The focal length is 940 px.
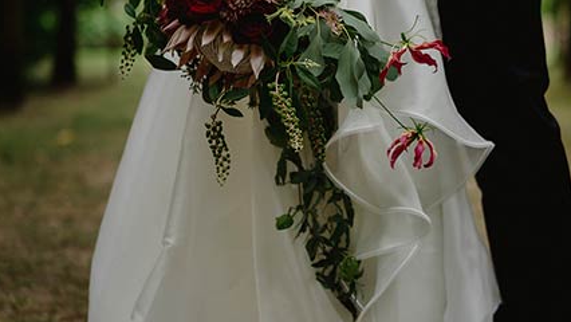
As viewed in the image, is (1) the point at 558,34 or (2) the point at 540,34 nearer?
(2) the point at 540,34

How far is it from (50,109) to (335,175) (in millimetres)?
8592

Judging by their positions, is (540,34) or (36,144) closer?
(540,34)

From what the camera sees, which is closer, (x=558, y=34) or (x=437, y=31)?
(x=437, y=31)

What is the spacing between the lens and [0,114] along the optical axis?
9.51 m

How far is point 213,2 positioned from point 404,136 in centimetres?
48

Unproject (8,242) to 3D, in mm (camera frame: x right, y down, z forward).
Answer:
(-1242, 364, 4291)

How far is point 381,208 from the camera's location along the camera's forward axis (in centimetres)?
209

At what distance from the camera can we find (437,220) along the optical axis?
2.19m

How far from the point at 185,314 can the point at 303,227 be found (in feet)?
1.21

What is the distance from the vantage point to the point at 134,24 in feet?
7.07

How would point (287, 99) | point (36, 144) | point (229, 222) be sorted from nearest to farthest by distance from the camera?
point (287, 99)
point (229, 222)
point (36, 144)

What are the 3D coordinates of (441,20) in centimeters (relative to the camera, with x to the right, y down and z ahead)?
(38, -34, 228)

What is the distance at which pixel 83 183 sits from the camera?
5.86 meters

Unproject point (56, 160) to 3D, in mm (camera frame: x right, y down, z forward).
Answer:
(-1604, -5, 6692)

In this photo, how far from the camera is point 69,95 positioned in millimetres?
12336

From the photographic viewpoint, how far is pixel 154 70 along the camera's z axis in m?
2.36

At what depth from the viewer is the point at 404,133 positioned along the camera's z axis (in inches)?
80.3

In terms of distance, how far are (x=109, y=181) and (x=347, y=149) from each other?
402cm

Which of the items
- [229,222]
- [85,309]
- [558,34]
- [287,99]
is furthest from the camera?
[558,34]

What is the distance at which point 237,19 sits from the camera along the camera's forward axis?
1.93m

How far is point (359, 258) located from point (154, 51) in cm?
67

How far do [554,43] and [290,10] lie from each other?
79.9 ft
